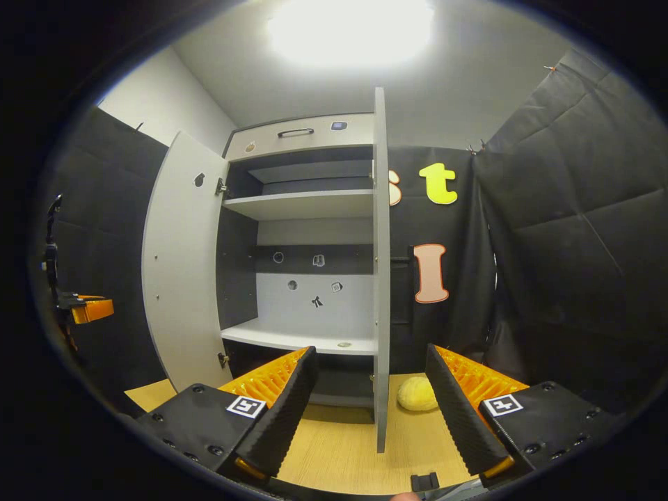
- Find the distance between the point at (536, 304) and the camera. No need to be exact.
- About 55 centimetres
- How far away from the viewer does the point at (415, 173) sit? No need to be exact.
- About 111 centimetres
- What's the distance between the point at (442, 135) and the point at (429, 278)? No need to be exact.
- About 111 centimetres
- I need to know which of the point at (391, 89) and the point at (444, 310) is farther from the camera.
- The point at (391, 89)
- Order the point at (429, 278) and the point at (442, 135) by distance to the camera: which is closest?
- The point at (429, 278)
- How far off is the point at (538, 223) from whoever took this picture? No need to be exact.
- About 53 centimetres
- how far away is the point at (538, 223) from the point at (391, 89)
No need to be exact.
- About 140 centimetres
